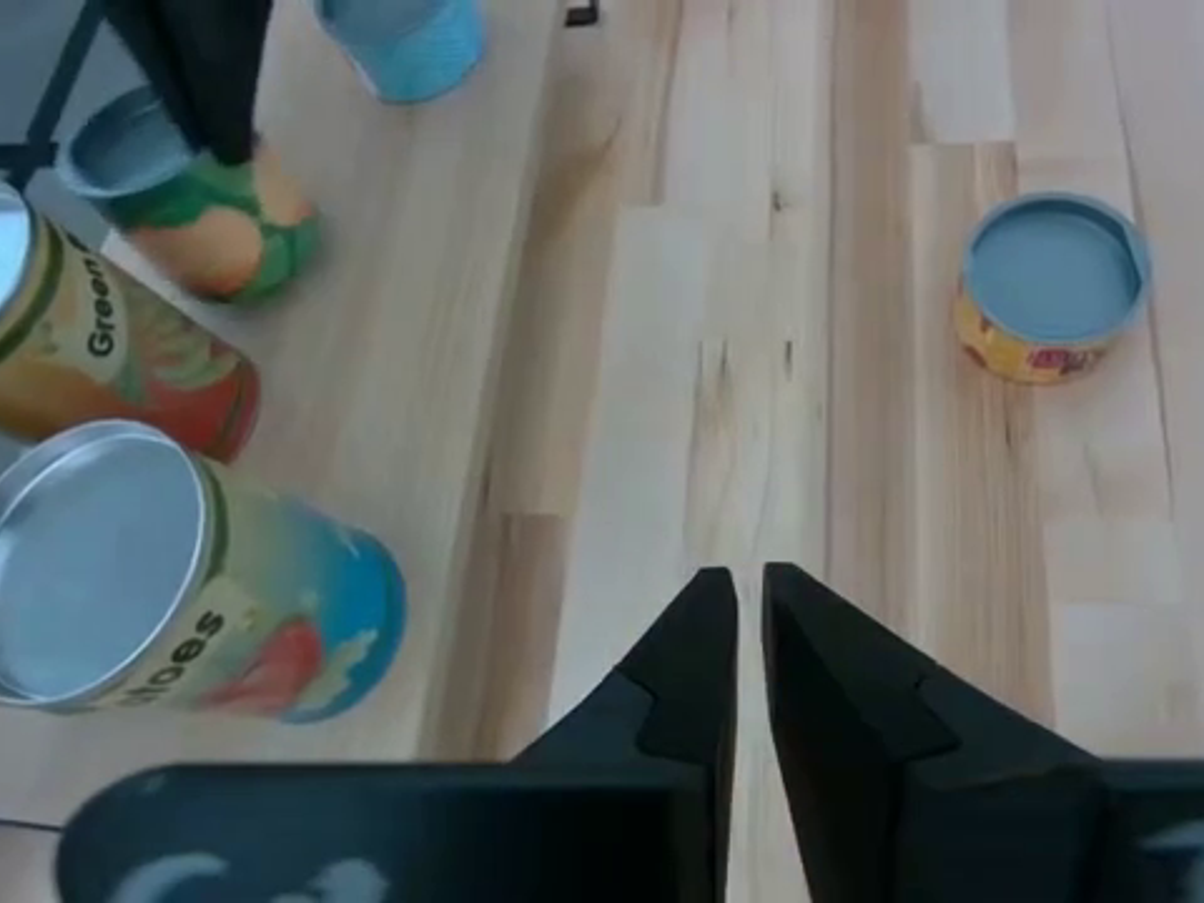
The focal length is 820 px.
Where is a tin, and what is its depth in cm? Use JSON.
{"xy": [156, 588], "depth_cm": 18.8}
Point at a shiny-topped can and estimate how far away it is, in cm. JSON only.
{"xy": [18, 334], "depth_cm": 22.4}
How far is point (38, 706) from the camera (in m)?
0.18
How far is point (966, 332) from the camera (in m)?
0.31
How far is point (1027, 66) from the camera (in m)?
0.37
